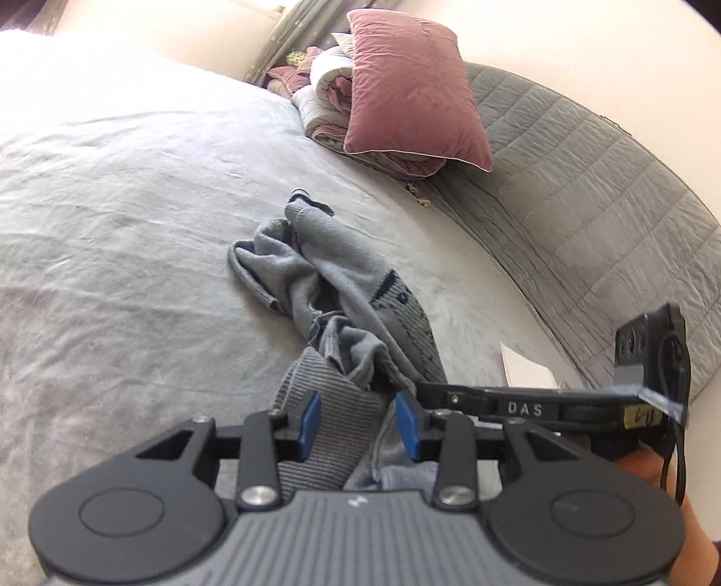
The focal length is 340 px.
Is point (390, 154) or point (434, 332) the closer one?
point (434, 332)

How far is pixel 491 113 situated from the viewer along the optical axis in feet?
3.395

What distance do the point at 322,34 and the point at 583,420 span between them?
253.3 cm

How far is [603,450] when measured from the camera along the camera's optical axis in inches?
5.57

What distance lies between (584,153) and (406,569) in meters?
1.144

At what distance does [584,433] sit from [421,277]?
43.6 cm

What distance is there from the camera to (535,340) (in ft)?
2.158

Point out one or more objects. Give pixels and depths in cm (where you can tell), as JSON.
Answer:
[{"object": "bed", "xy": [112, 225], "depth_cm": 23.8}, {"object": "sweater", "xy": [342, 293]}, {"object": "white paper", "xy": [525, 365], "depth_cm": 50.7}, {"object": "pink pillow", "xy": [410, 85], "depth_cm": 72.4}, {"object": "grey quilted headboard", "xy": [586, 189], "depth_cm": 75.5}]

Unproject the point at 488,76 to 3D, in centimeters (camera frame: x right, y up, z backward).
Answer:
(55.0, 101.4, -107.2)

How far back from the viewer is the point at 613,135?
2.308 ft

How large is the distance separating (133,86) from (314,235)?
2.273 feet

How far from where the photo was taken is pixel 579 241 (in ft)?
2.428

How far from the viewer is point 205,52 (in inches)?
59.48

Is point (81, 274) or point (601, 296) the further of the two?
point (601, 296)

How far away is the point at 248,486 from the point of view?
0.205ft

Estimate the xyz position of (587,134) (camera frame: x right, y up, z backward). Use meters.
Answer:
(0.733, 0.586, -0.768)

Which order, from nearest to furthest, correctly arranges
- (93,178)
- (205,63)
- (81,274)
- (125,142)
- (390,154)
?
(81,274) → (93,178) → (125,142) → (390,154) → (205,63)

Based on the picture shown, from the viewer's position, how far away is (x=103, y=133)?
322 millimetres
